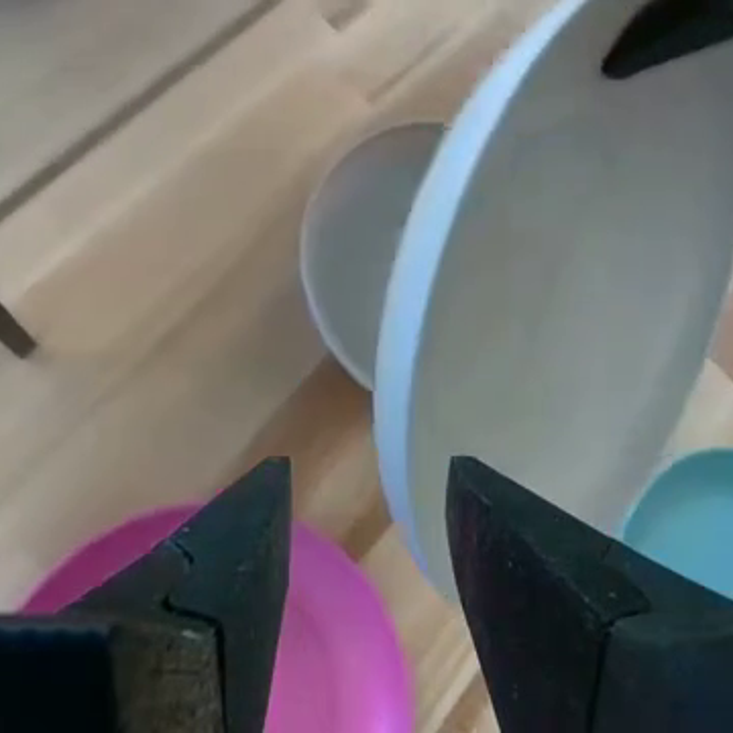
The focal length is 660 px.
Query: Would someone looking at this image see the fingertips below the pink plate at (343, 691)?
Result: No.
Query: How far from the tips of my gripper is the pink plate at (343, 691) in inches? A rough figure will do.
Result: 10in.
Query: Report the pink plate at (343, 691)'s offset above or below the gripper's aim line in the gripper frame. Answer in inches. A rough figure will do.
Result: Down by 8in.
